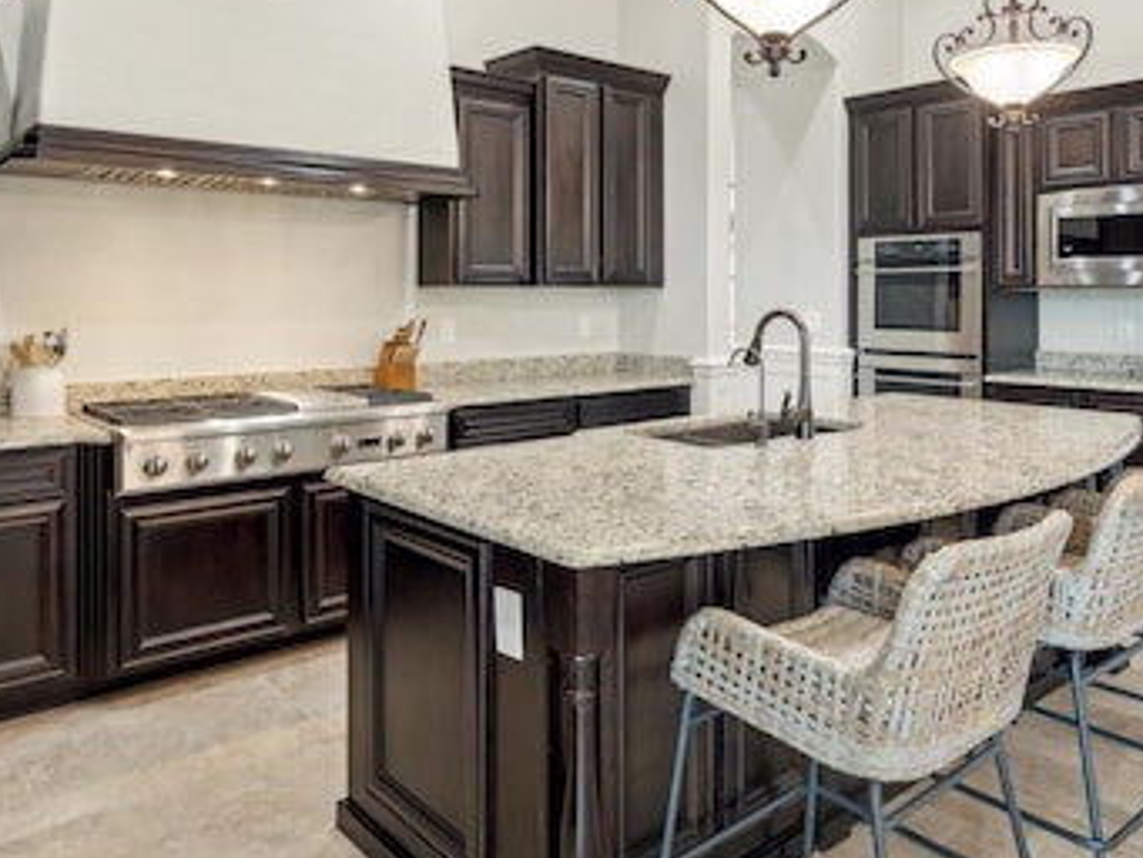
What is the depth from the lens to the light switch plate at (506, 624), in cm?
189.6
